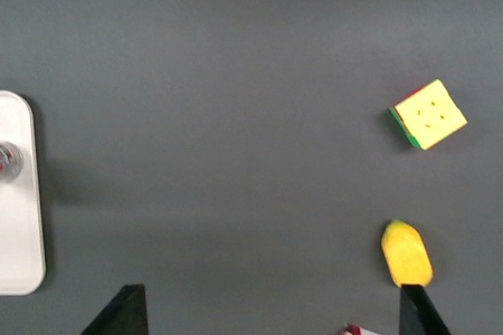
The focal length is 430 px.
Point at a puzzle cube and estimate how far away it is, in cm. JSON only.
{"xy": [428, 115], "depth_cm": 46.3}
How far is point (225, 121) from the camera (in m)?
0.533
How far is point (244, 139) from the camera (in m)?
0.534
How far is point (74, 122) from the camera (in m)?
0.545
